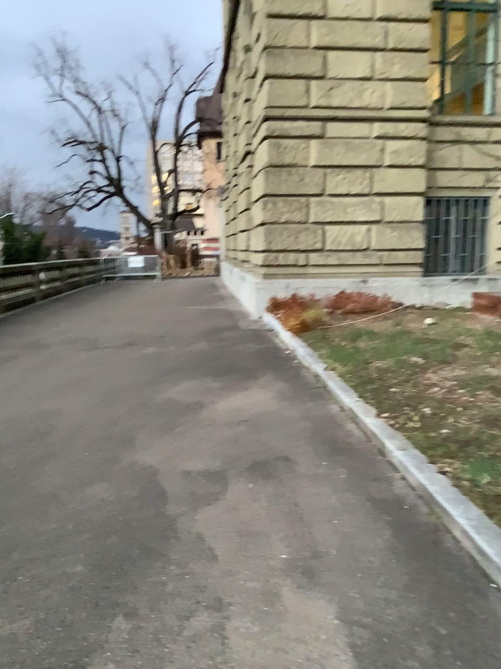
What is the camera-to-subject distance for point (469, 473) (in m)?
3.10

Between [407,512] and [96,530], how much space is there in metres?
1.61

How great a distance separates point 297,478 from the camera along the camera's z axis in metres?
3.32

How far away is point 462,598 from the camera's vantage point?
7.32ft

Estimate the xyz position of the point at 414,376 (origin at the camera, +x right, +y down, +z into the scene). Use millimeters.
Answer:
(1476, 438, 4926)

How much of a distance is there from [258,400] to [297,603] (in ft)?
8.67

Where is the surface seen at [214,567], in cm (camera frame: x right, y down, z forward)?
(-16, 106, 245)

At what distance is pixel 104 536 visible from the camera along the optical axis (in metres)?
2.71

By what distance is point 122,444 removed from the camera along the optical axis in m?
3.89

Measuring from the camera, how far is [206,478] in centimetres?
334

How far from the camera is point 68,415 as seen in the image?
14.8 feet

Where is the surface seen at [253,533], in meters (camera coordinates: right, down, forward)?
(0.02, 1.01, 2.72)

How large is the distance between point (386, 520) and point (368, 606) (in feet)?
2.30

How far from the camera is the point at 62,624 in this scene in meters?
2.11

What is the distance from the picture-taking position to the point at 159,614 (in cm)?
217

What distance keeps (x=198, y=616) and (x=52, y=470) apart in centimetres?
170
